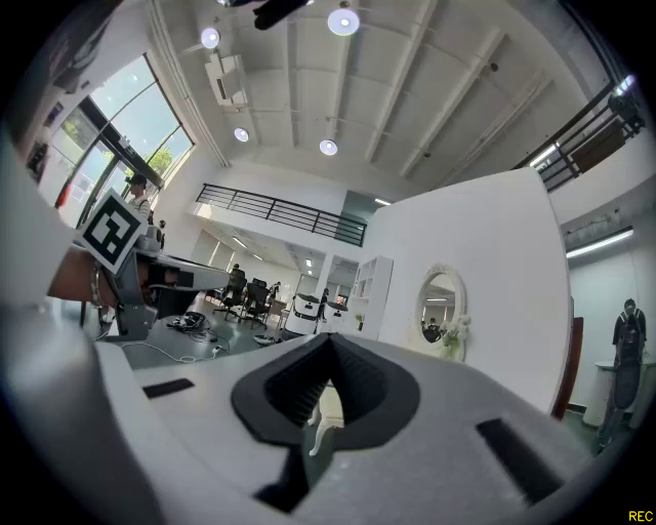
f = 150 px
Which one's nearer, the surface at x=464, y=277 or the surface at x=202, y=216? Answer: the surface at x=464, y=277
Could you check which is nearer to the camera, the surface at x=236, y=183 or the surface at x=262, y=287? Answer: the surface at x=262, y=287
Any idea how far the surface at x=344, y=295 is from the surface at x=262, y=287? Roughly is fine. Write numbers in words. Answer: three hundred fifty-three centimetres
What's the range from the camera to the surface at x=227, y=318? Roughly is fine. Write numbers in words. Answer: three hundred one centimetres
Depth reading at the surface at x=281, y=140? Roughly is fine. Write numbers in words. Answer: four hundred sixty-seven centimetres
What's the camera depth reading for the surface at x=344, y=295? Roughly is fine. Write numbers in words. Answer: five hundred ninety centimetres
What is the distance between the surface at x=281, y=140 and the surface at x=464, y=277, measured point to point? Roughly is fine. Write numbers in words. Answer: six hundred forty-two centimetres
